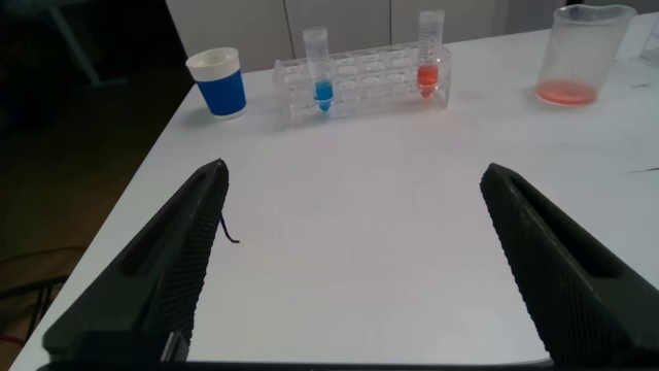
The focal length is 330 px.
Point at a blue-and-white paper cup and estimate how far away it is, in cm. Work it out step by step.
Location: (213, 65)
Endpoints: (210, 49), (222, 118)
Apparent size = √((222 − 210)² + (118 − 49)²) = 70 px
Actual size ≈ 10.6 cm
Depth = focal length × actual size ÷ apparent size = 330 × 10.6 ÷ 70 = 50.0 cm
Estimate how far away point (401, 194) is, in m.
0.350
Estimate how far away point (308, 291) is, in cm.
28.0
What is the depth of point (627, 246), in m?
0.270
